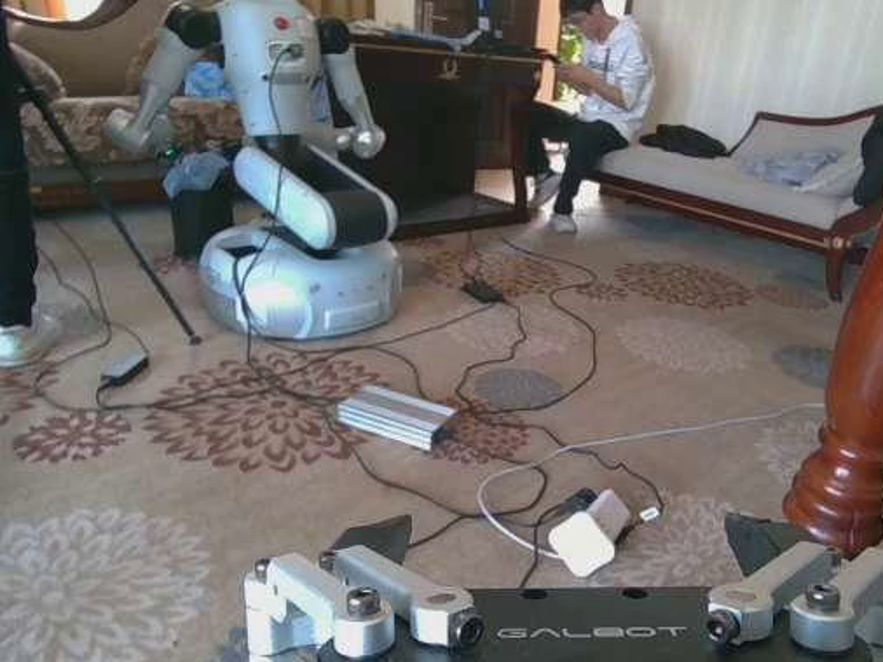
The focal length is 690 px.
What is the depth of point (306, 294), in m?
1.92
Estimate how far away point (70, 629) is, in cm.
102.0
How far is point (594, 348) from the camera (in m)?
2.20
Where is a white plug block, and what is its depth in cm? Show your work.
Position in the image: (588, 535)
Endpoints: (578, 512), (613, 560)
Apparent size = sqrt((613 - 578)**2 + (560 - 512)**2) = 59 px
True size ~ 10.5 cm
Distance from the camera = focal length * true size / apparent size = 690 * 10.5 / 59 = 122.8 cm
